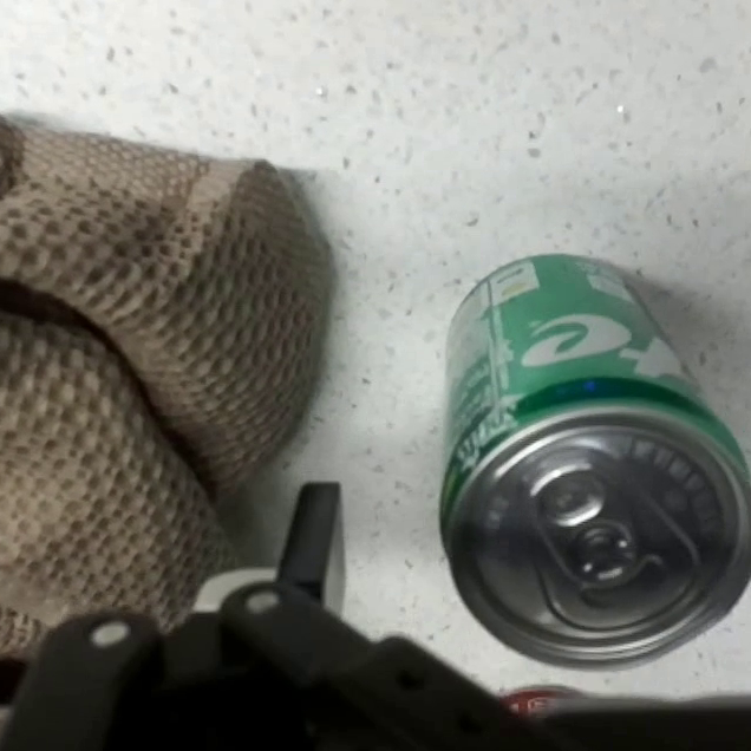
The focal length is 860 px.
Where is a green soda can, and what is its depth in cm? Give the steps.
Pixel: (601, 523)
Endpoints: (440, 495), (723, 422)
Apparent span = sqrt((723 - 440)^2 + (495 - 422)^2) = 292 px
True span: about 4.9 cm
Distance = focal length * true span / apparent span = 860 * 4.9 / 292 = 14.4 cm
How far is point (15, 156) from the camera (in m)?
0.20
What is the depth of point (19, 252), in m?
0.17
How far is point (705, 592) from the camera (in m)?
0.15
